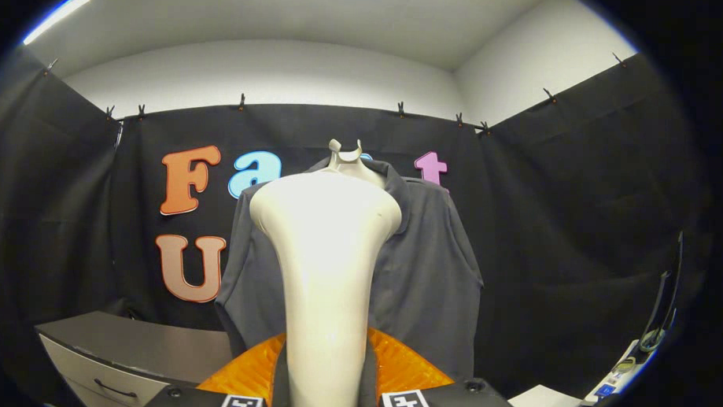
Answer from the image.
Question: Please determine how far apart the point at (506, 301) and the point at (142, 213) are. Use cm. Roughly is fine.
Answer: 181 cm.

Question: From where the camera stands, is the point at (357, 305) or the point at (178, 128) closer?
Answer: The point at (357, 305).

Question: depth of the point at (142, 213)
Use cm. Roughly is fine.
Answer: 88 cm.

